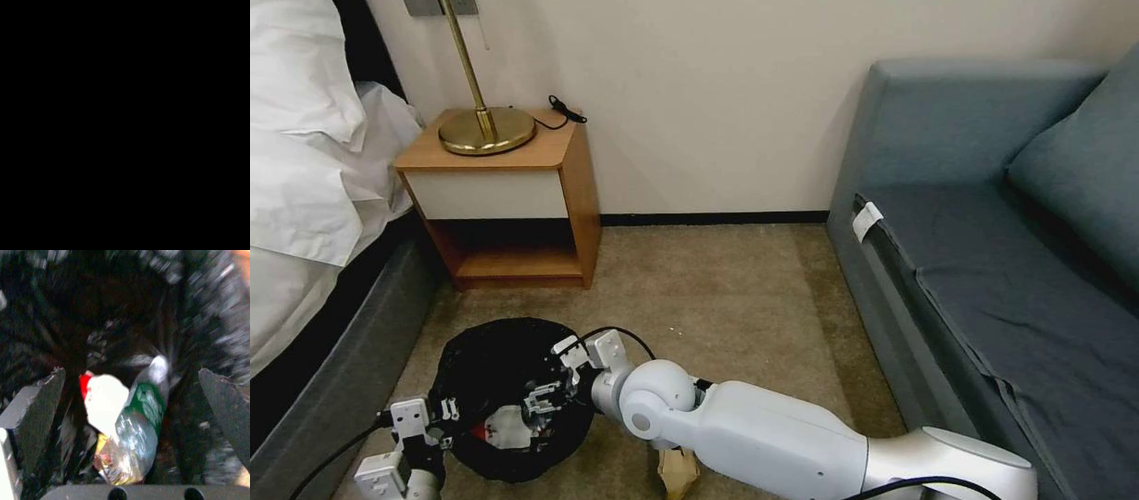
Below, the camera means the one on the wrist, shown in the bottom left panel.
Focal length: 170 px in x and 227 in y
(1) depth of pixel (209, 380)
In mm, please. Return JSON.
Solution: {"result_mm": 118}
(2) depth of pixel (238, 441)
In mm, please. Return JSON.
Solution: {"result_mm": 94}
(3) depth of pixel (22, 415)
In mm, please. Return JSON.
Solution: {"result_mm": 75}
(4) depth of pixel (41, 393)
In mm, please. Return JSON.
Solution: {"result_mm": 89}
